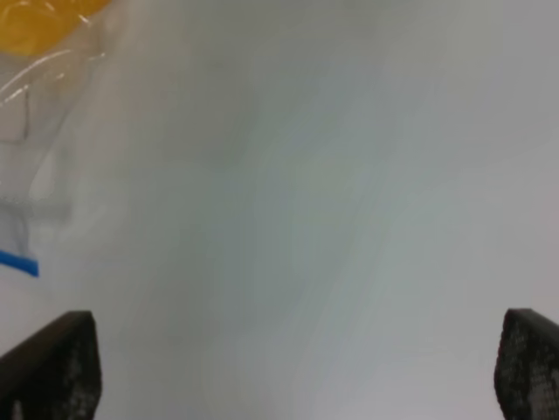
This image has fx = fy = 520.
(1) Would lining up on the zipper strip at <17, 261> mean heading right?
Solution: no
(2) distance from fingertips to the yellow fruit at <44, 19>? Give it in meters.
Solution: The fingertips are 0.289 m from the yellow fruit at <44, 19>.
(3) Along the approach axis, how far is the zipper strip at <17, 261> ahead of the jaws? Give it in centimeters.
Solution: It's 19.0 cm.
